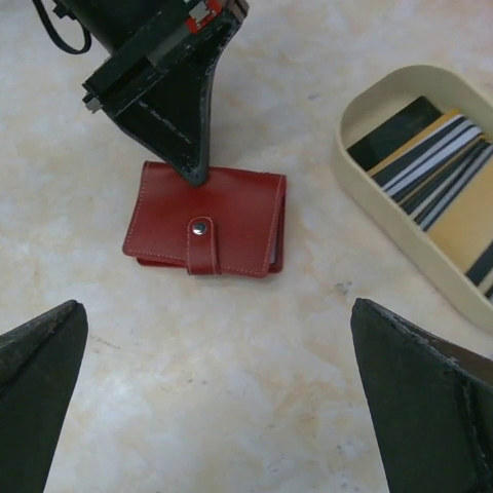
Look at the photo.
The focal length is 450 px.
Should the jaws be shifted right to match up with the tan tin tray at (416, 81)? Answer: yep
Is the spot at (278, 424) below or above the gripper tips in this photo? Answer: below
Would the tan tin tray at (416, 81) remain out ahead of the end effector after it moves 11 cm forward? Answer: yep
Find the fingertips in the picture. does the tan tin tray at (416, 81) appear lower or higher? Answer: higher
